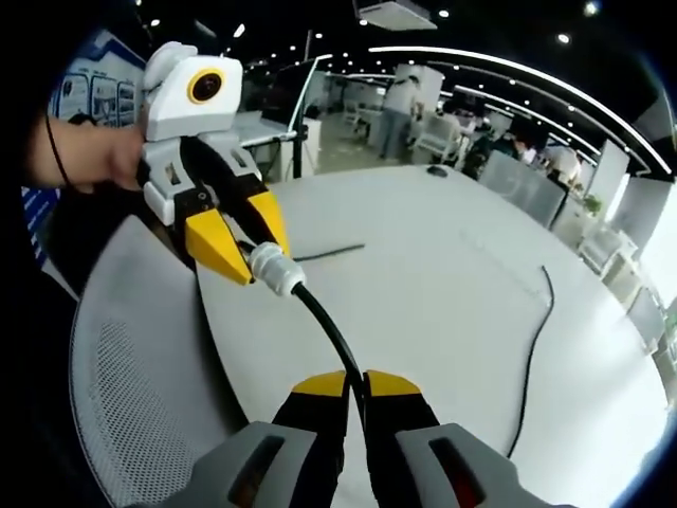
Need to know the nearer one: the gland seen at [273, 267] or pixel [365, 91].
The gland seen at [273, 267].
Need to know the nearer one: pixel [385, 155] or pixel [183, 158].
Pixel [183, 158].
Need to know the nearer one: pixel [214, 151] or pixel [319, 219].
Pixel [214, 151].
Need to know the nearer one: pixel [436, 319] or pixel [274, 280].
Pixel [274, 280].
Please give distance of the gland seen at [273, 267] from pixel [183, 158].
It's about 4.2 in.
